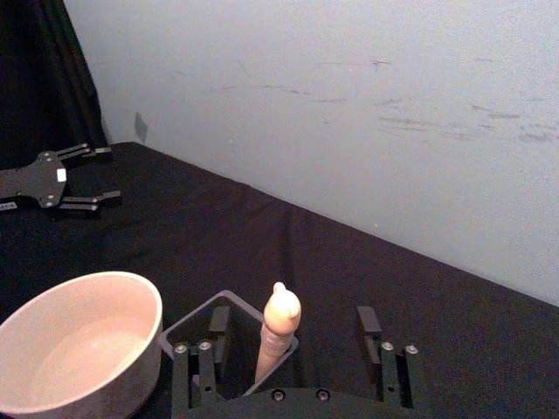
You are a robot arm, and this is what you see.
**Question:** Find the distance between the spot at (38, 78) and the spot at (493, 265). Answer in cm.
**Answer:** roughly 103.1 cm

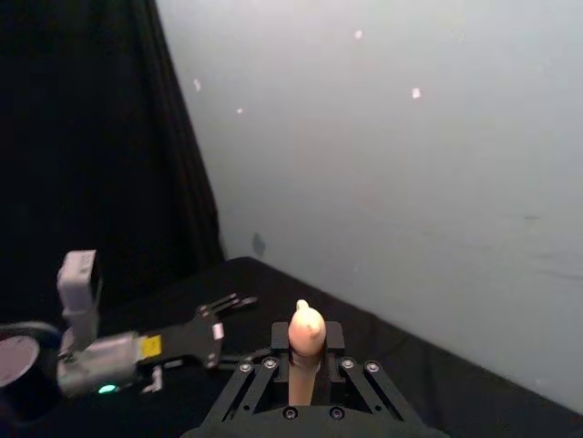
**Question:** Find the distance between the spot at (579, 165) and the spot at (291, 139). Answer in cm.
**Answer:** roughly 43.4 cm

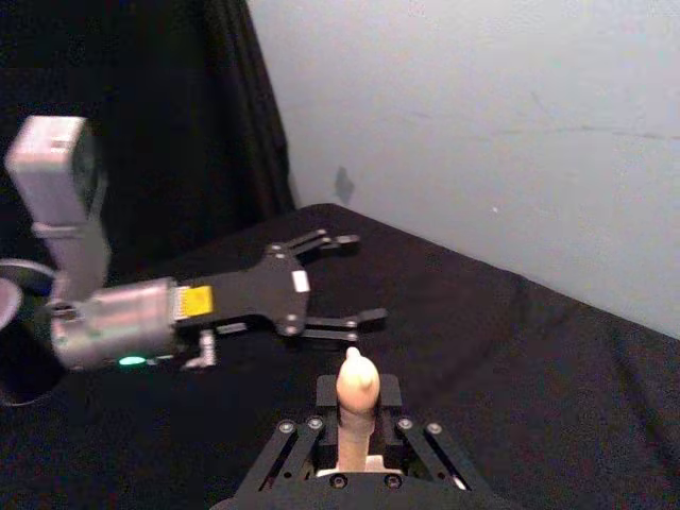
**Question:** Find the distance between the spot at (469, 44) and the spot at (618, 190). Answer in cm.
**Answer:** roughly 21.0 cm

